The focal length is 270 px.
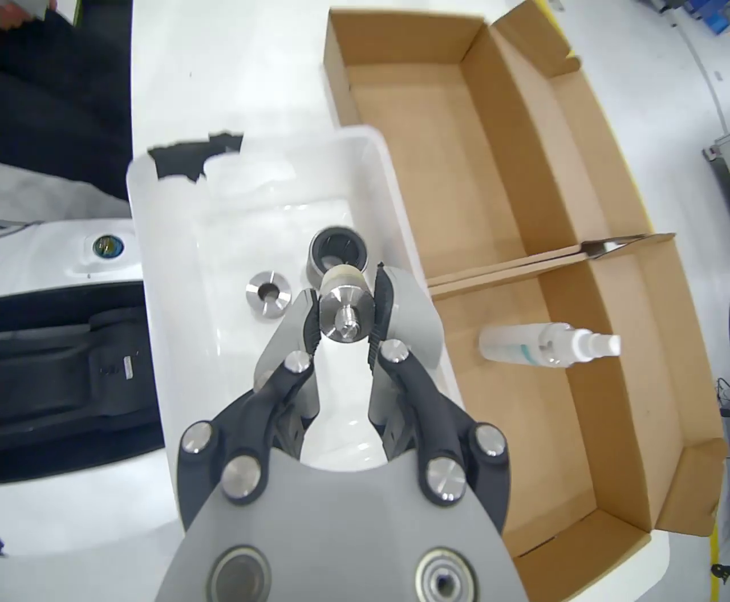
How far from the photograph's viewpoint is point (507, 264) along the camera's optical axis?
10.46 inches

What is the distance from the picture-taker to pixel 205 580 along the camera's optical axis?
42 millimetres

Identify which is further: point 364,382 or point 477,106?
point 477,106

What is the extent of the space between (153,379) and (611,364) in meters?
0.749

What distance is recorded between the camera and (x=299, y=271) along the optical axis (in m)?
0.294

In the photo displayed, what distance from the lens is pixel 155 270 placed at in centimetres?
18.6

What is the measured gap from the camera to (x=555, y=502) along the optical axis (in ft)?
0.990

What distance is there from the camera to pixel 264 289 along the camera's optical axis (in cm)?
24.0

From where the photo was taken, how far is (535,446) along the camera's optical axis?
308 mm

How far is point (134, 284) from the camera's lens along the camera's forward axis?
0.488 metres

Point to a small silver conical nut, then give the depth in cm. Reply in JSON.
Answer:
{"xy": [268, 291], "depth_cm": 24.4}

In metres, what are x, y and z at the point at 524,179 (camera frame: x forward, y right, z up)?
(0.330, 0.210, 0.137)

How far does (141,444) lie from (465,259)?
62.2cm

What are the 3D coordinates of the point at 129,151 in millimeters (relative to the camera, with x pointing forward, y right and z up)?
(519, -450, 276)

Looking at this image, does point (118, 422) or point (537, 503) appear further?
point (118, 422)

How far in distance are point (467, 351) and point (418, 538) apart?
0.948 feet

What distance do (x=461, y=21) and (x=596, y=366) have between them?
44.9 cm

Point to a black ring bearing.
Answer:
(336, 255)

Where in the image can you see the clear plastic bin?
[165, 273]

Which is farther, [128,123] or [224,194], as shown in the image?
[128,123]
